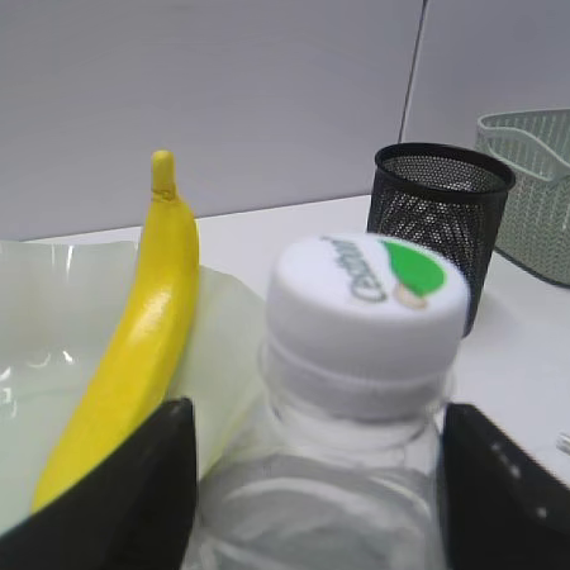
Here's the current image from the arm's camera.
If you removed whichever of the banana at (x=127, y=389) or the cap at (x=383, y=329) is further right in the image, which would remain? the banana
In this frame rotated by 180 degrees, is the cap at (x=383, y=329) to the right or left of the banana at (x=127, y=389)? left
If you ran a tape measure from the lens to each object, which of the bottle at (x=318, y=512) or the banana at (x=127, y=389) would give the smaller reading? the bottle
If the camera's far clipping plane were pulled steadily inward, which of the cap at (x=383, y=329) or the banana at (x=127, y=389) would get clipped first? the banana
